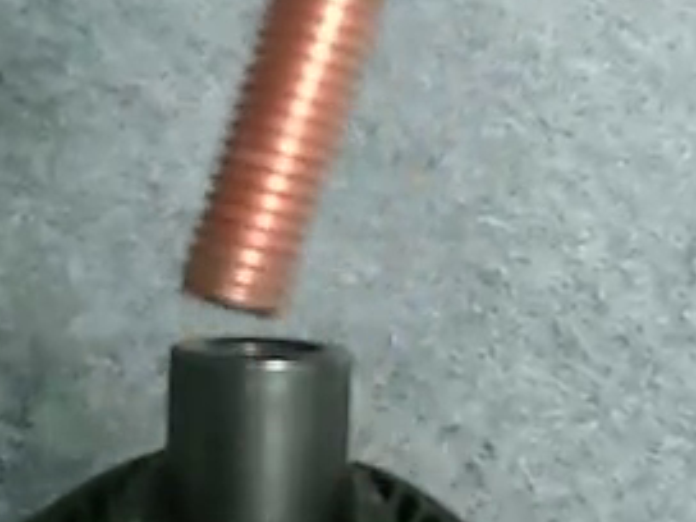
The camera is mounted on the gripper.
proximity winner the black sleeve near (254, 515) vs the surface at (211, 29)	black sleeve near (254, 515)
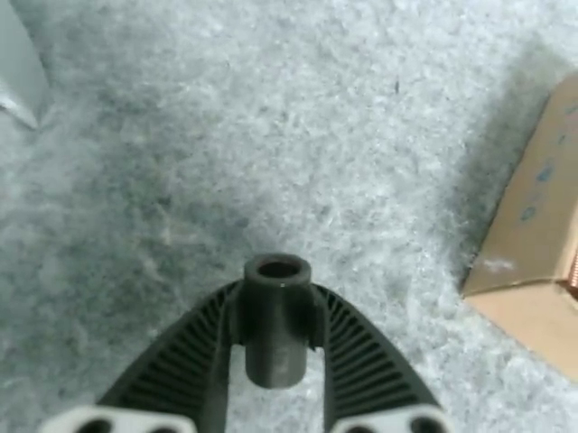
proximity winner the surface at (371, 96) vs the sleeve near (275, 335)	sleeve near (275, 335)
